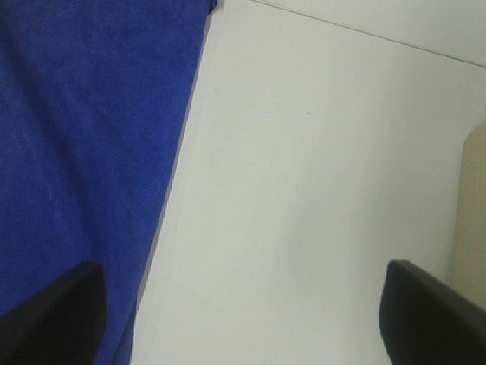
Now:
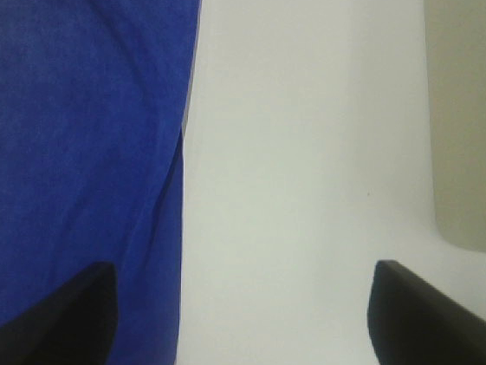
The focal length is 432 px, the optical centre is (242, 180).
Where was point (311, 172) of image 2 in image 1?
out of view
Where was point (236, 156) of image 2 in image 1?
[212, 353]
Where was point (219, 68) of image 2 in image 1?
[207, 237]
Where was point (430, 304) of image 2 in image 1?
on the gripper
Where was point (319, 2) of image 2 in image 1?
[340, 167]
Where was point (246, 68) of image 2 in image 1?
[240, 242]
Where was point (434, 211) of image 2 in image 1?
out of view
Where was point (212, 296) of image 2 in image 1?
out of view
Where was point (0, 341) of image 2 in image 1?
on the gripper
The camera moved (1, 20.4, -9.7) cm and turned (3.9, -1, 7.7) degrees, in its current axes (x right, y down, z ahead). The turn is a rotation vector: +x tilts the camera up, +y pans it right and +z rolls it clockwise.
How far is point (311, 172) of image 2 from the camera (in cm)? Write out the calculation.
Same point in image 1: out of view, so can't triangulate
Estimated depth: about 46.7 cm
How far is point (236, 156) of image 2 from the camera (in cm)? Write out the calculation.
Same point in image 1: (212, 353)
Lens distortion: small
With the camera's turn undone = (212, 353) rotated by (-3.9, 1, -7.7) degrees = (245, 390)
Disparity in y = 390 - 156 = 234 px
Pixels from centre = 390 - 180 = 210 px
Depth = (focal length * move down - pixels from centre * move ahead) / disparity = (432 * 20.4 - 210 * (-9.7)) / 234 = (8812.8 - (-2037)) / 234 = 10849.8 / 234 = 46.4 cm
